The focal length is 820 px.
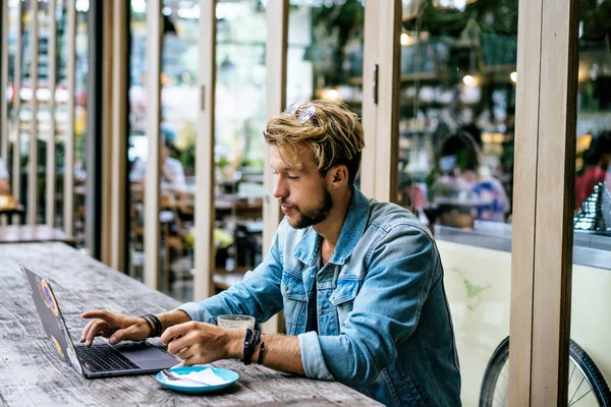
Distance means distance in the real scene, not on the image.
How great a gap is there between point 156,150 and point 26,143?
13.5 feet

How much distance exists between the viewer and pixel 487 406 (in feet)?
8.57

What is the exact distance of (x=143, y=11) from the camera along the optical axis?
5.20 metres

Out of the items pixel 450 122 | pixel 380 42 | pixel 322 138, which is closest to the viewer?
pixel 322 138

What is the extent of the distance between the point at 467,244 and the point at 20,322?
1450 millimetres

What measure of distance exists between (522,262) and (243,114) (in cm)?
265

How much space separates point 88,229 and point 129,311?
12.3 ft

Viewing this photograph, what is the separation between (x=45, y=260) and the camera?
3.42 m

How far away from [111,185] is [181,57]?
1359 mm

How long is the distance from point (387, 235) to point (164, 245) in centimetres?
331

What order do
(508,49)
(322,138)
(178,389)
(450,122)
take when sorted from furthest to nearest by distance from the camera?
1. (450,122)
2. (508,49)
3. (322,138)
4. (178,389)

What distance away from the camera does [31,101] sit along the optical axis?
27.2 feet

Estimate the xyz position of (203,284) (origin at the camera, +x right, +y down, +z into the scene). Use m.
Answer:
(-0.53, 0.42, 4.22)

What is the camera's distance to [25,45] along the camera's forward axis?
8688 mm

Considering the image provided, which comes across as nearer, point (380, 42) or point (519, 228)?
point (519, 228)

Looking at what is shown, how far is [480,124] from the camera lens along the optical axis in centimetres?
767

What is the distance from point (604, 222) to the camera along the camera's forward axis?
2.28 metres

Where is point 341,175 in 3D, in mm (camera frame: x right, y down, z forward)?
(84, -65, 1900)

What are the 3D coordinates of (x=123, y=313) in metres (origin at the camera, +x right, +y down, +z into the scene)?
(-0.51, 0.31, 2.28)

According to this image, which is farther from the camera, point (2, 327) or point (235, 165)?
point (235, 165)

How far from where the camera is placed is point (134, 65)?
215 inches

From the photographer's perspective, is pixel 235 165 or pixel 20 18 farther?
pixel 20 18

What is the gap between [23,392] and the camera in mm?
1541
